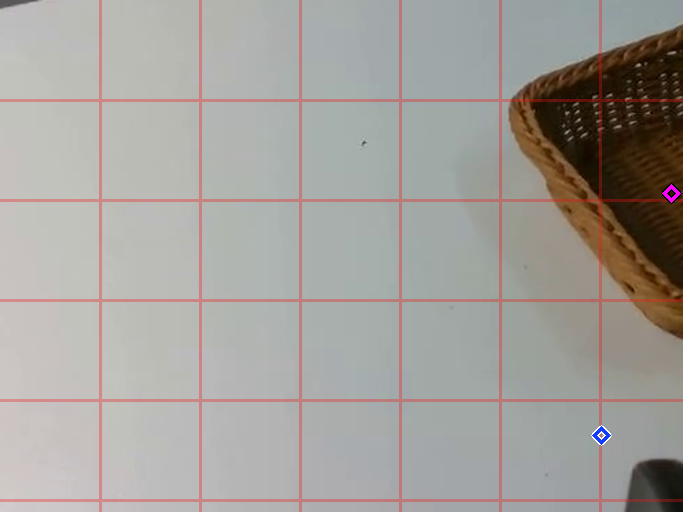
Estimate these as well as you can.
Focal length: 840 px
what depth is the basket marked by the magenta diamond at Its depth is about 514mm.
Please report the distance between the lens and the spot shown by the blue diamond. Close to 426mm.
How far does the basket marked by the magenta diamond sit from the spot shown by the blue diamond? 172mm
